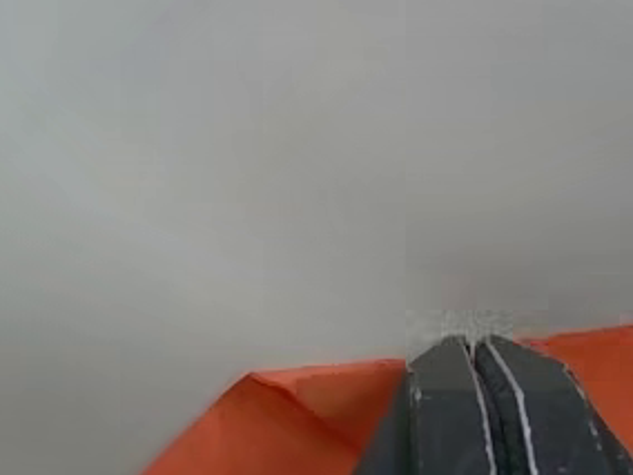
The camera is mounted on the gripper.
Operator: For this image, determine the depth of the point at <284, 208>.
[a] 8.0 cm [b] 11.5 cm
Robot: b
Operator: The point at <576, 282> to the point at <230, 10>, how far?
[a] 19.7 cm [b] 6.6 cm [c] 11.4 cm
Robot: b
Operator: What's the camera depth reading for the point at <371, 324>?
[a] 10.5 cm [b] 7.2 cm [c] 4.9 cm [d] 3.3 cm
Robot: a
Operator: Please compute the straight-line distance between the point at <284, 208> and the point at <371, 324>. (in cm)
Robot: 2.0 cm
Operator: Given the point at <230, 10> and the point at <181, 402>, return the one farther from the camera.
[a] the point at <230, 10> [b] the point at <181, 402>
Robot: a
